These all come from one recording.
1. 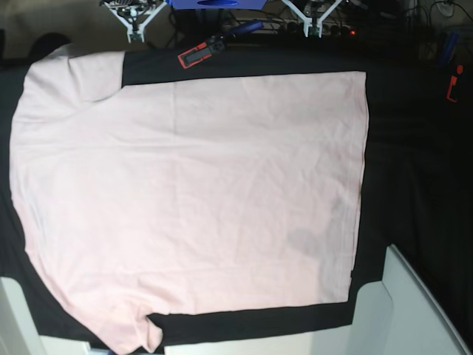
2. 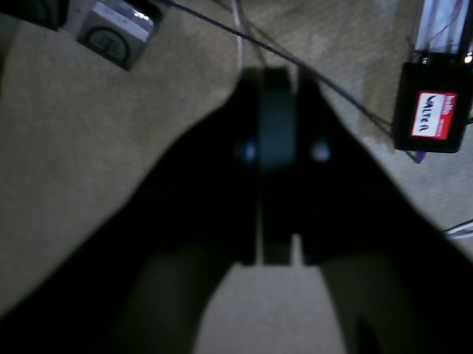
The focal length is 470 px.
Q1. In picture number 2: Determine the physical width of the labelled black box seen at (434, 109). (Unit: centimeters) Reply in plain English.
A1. My estimate is 9.1 cm.

